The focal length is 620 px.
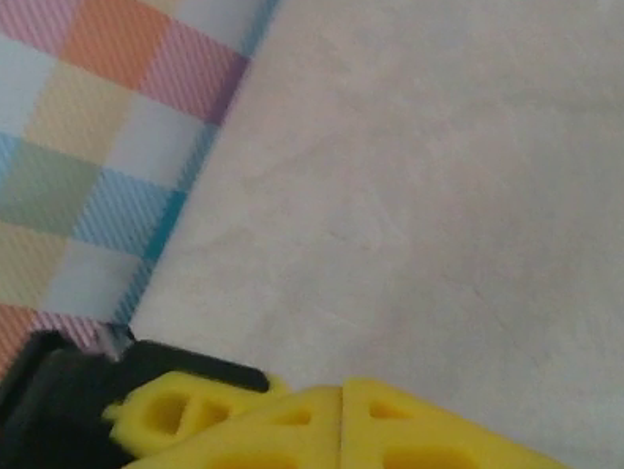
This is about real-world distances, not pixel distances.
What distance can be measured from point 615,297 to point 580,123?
99 millimetres

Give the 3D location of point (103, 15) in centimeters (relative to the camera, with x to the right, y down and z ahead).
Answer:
(-20.8, -21.9, 60.5)

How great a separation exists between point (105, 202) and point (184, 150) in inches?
4.08

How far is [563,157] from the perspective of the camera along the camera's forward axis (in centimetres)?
34.1

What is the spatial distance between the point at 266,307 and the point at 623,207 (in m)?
0.289

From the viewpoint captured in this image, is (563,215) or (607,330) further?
(563,215)

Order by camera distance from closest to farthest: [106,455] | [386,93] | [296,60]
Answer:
[106,455]
[386,93]
[296,60]

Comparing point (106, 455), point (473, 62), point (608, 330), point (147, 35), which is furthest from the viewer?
point (147, 35)

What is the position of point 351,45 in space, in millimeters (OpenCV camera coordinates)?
(34, -160, 513)

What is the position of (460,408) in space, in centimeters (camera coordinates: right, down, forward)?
(8.3, 9.7, 35.4)

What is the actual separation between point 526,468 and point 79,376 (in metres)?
0.126

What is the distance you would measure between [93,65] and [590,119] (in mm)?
483

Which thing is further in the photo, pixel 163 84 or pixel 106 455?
pixel 163 84

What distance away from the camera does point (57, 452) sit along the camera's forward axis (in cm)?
15.9

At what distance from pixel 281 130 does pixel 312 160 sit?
62mm

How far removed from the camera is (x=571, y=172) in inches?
13.21

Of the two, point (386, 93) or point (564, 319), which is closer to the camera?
point (564, 319)

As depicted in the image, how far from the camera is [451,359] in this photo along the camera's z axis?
0.366 meters

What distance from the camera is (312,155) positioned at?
51.6cm

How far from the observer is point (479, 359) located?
13.87 inches

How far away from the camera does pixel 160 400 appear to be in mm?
157

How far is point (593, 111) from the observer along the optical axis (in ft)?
1.095

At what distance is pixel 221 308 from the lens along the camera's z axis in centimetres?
55.6
